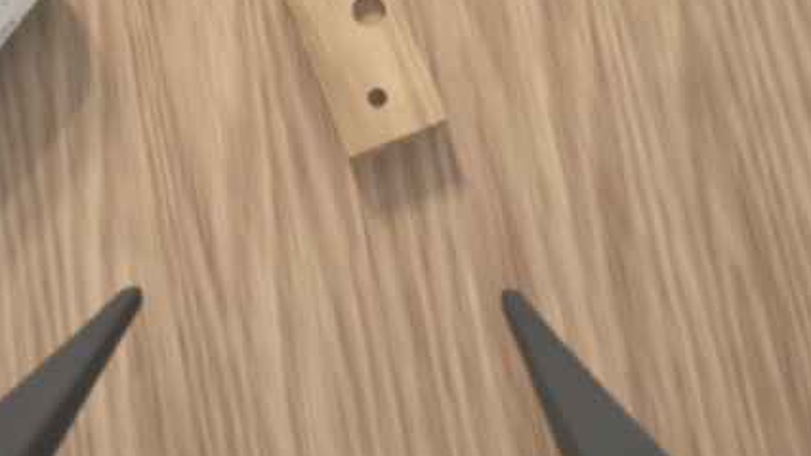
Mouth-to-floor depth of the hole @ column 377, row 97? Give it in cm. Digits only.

0.6

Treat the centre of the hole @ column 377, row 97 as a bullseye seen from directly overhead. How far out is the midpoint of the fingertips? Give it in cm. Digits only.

7.5

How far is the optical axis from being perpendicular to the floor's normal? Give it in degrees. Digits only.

85

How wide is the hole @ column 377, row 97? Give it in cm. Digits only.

0.9

